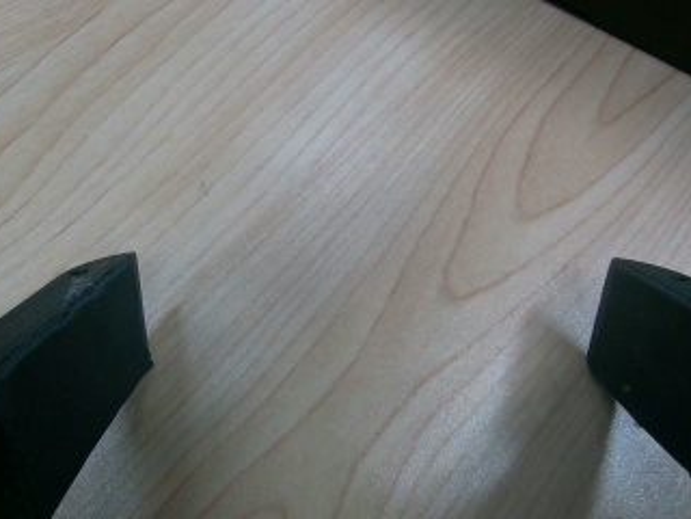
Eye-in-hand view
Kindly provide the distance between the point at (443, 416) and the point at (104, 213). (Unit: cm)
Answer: about 8.8 centimeters
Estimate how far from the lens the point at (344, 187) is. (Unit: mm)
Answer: about 114 millimeters
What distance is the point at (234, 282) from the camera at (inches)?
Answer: about 4.0 inches
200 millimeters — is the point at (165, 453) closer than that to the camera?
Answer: yes
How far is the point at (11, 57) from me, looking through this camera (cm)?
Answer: about 12.8 centimeters
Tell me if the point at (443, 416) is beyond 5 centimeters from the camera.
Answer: yes
